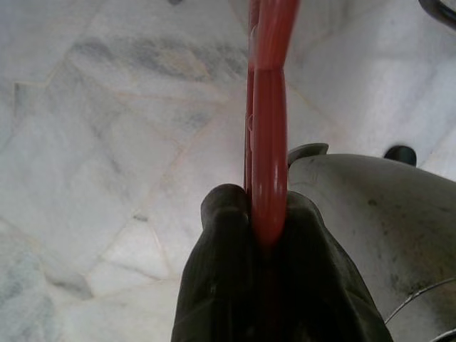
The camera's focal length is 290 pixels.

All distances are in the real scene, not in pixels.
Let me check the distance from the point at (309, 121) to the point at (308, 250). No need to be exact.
58cm

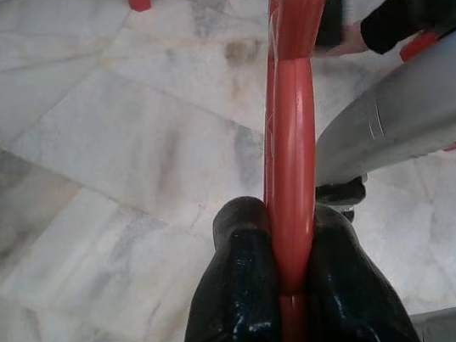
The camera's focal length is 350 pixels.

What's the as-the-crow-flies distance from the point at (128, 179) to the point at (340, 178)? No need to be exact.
59cm

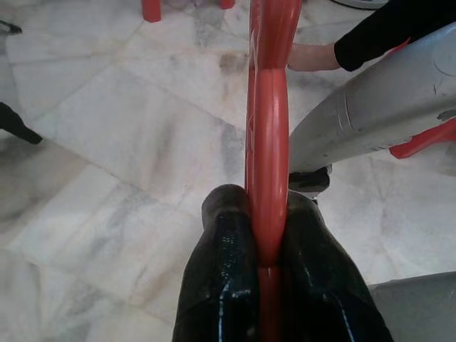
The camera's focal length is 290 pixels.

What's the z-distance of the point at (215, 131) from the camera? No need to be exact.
92cm

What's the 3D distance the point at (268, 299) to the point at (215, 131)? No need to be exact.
87cm

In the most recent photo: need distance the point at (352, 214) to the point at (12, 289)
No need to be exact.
98cm

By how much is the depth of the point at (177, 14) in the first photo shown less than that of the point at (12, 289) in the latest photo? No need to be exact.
18cm

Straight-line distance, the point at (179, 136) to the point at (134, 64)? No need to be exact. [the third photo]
30cm

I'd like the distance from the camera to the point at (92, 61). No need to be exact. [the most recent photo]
97cm

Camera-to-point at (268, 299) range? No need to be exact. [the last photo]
7cm

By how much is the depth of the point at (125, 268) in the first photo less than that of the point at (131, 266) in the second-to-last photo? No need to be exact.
18cm

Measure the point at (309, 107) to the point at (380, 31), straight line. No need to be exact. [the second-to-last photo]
90cm

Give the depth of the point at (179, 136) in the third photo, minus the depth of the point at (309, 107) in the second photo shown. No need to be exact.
84cm

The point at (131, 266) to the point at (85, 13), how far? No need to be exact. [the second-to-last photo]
75cm

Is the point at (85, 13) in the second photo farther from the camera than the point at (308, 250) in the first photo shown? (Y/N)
Y

